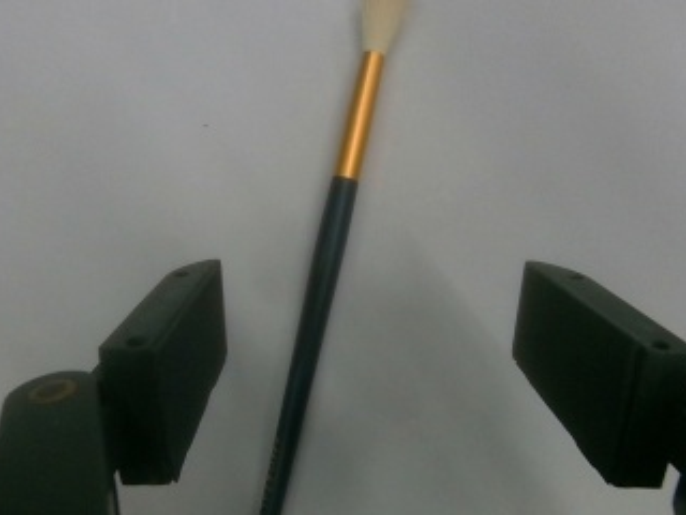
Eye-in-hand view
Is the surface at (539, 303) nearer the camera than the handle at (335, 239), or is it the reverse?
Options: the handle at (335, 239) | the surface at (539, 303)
the surface at (539, 303)
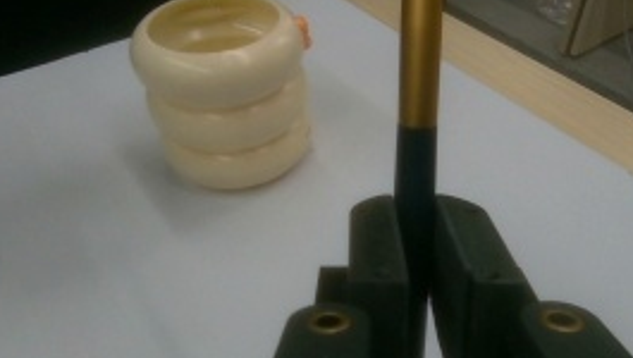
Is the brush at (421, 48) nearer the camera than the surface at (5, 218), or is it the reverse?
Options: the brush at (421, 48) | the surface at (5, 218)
the brush at (421, 48)
